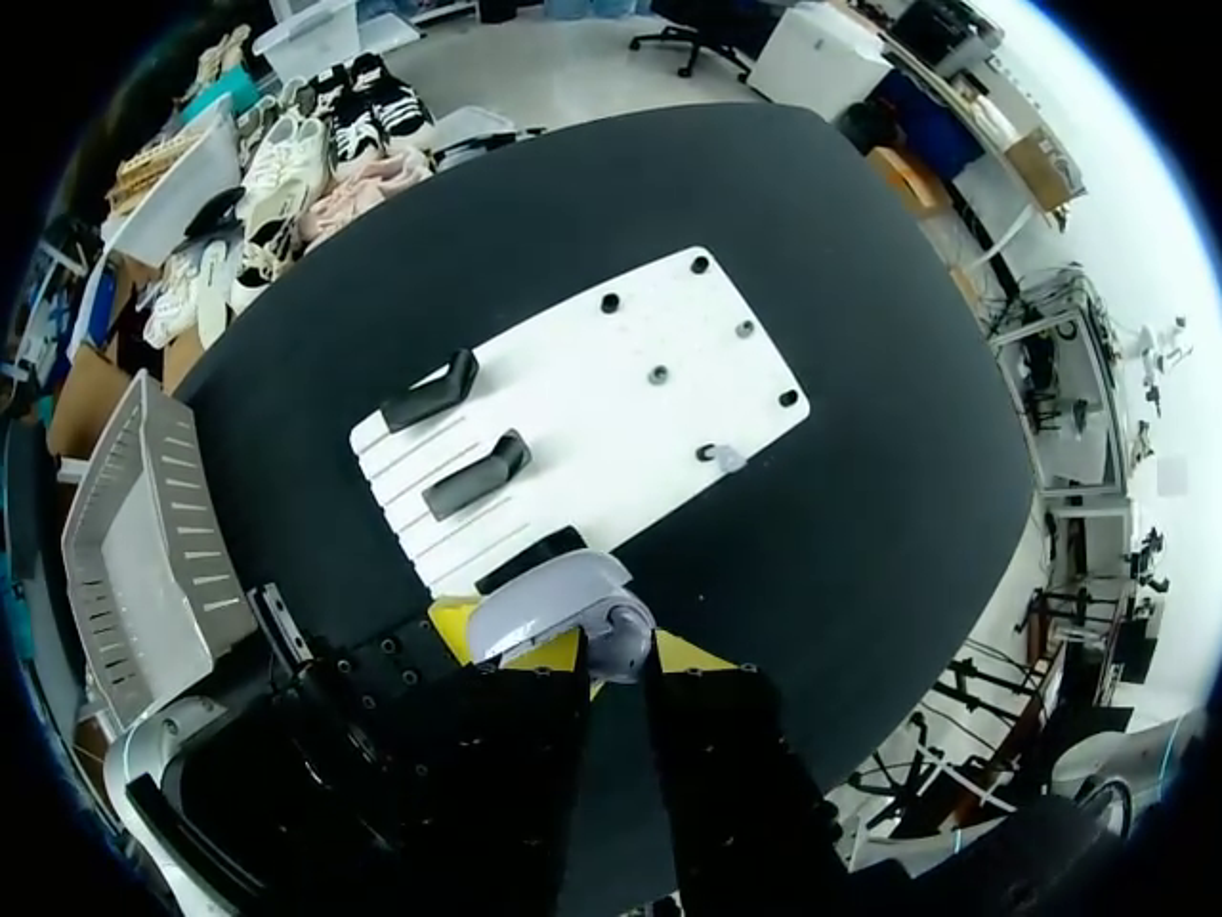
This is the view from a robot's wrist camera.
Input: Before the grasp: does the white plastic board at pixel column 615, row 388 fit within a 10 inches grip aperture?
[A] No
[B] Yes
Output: [B]
